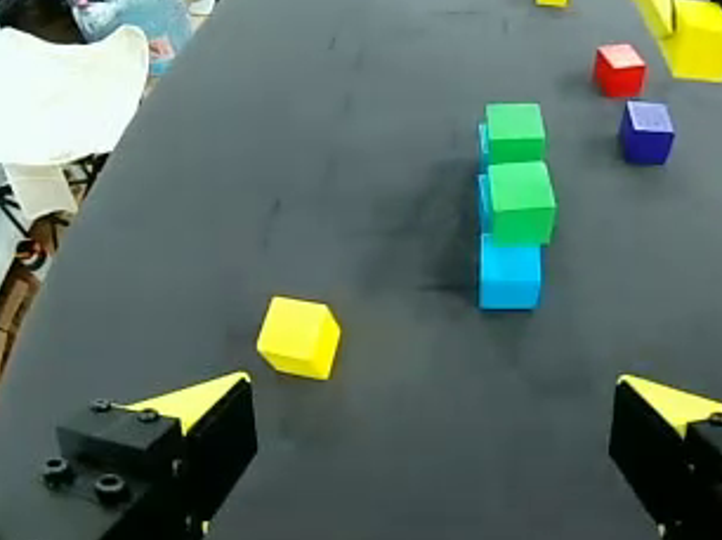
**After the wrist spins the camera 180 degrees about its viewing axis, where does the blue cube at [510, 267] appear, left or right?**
Left

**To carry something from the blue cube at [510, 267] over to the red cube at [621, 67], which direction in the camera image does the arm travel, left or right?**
Right

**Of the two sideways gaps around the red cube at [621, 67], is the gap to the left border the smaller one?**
No

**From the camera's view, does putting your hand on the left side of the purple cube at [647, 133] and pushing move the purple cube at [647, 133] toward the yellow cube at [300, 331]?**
No

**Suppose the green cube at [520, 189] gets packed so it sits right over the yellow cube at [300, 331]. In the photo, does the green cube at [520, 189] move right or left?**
Left

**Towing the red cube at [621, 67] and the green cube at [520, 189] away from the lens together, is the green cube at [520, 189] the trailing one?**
Yes

